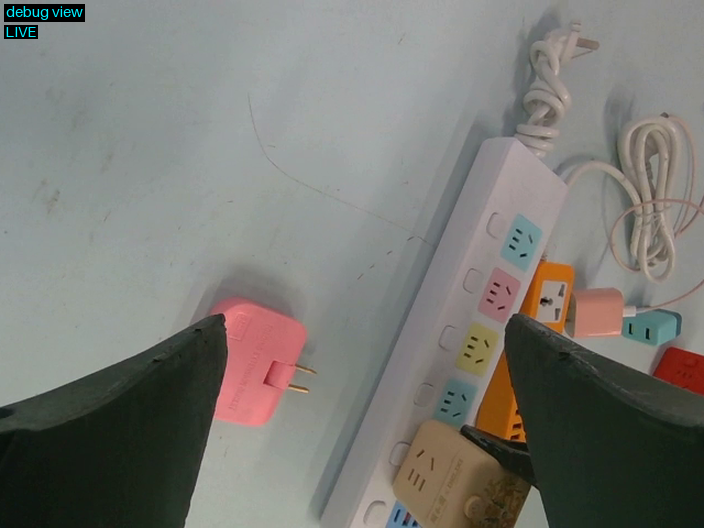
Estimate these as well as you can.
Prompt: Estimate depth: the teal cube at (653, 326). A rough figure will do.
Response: 466 millimetres

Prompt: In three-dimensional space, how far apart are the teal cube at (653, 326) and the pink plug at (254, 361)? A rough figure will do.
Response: 414 millimetres

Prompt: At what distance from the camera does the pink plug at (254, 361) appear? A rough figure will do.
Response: 263 millimetres

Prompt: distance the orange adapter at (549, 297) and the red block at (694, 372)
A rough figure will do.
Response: 301 millimetres

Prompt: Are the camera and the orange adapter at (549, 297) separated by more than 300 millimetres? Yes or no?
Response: yes

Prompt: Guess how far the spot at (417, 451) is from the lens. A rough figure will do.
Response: 306 millimetres

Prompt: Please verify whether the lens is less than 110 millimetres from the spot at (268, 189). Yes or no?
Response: no

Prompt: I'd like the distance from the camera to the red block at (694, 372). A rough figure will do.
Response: 525 millimetres

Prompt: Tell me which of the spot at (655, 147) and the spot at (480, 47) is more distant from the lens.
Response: the spot at (655, 147)

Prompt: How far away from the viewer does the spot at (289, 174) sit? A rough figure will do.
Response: 272 millimetres

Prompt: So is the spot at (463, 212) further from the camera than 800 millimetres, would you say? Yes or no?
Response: no

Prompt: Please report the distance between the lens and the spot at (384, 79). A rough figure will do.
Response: 293 millimetres

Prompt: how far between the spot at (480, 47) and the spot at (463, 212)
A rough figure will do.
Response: 120 millimetres

